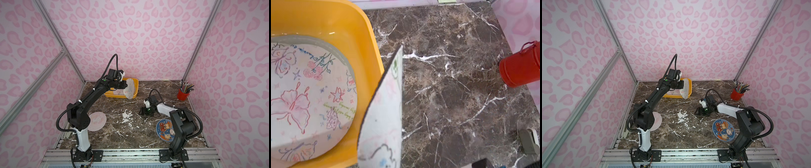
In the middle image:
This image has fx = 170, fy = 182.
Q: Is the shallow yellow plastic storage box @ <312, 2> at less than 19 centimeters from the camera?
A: no
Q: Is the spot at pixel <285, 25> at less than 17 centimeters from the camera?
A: no
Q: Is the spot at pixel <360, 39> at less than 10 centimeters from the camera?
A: no
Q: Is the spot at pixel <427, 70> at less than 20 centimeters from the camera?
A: no
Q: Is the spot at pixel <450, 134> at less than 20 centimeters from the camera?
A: no
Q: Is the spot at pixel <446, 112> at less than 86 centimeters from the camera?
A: yes
